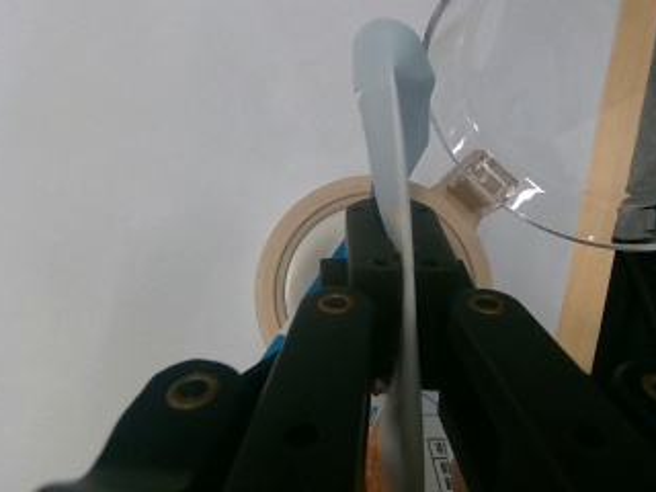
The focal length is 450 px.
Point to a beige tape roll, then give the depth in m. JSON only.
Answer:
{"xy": [279, 269], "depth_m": 0.147}

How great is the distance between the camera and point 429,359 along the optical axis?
8.5cm

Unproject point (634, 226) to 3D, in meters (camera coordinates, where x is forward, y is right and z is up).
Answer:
(0.111, 0.080, 0.005)

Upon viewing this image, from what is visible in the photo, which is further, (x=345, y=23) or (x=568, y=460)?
(x=345, y=23)

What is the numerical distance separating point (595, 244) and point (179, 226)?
19.6 centimetres

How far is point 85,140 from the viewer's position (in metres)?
0.24

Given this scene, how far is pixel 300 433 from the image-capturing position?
0.05 m

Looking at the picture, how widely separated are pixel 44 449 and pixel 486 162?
0.25 m

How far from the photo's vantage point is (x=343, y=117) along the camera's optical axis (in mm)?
250

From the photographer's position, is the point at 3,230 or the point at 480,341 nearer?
the point at 480,341

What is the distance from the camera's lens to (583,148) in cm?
25.6

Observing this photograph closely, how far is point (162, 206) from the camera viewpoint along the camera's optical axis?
0.793 feet

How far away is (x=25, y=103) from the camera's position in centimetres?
24.5

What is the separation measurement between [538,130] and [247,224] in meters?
0.18

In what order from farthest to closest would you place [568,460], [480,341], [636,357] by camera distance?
[636,357], [480,341], [568,460]

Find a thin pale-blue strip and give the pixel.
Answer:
(392,124)

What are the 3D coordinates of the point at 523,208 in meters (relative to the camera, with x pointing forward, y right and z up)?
(0.131, 0.059, 0.011)

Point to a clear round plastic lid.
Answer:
(558,113)

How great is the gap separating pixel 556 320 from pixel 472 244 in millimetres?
130

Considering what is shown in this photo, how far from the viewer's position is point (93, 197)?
241 millimetres
